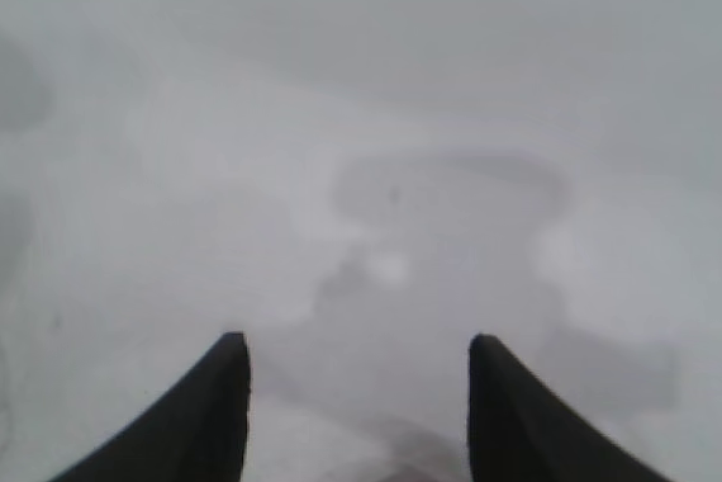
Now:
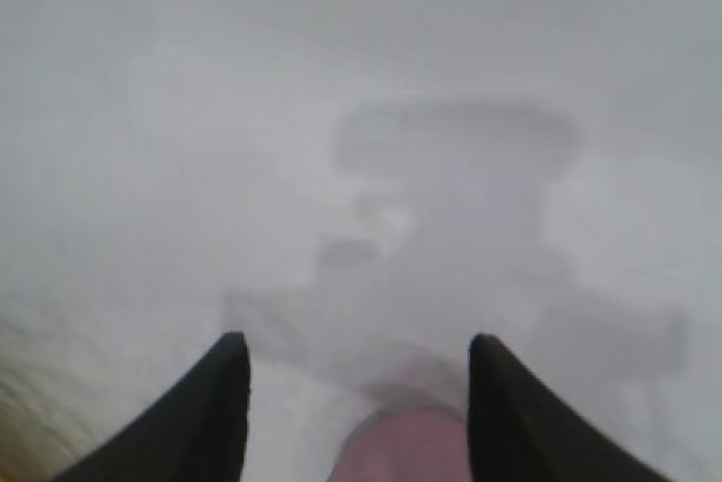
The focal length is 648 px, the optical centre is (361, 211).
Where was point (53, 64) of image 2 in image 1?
[49, 176]
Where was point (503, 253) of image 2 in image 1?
hidden
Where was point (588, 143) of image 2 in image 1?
[556, 250]
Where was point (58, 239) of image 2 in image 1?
[45, 345]
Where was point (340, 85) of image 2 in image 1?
[322, 195]
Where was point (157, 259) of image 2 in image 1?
[142, 365]
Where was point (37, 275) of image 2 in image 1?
[22, 382]
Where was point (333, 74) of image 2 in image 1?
[316, 185]
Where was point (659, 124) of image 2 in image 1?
[621, 232]
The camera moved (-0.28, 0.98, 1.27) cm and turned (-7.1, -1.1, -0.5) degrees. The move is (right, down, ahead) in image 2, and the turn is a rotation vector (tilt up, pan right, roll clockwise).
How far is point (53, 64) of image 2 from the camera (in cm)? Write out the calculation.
Same point in image 1: (49, 176)
Lens distortion: small
With the camera's turn undone = (49, 176) rotated by (7.1, 1.1, 0.5) degrees = (60, 92)
Disparity in y = 92 - 64 = 28 px
Pixels from centre = 92 - 211 = -119 px
Depth = (focal length * move down - pixels from centre * move ahead) / disparity = (648 * 0.98 - (-119) * 1.27) / 28 = (635.04 - (-151.13)) / 28 = 786.17 / 28 = 28.1 cm
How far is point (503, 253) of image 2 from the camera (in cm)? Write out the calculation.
Same point in image 1: hidden, so can't triangulate
Estimated depth ≈ 25.5 cm
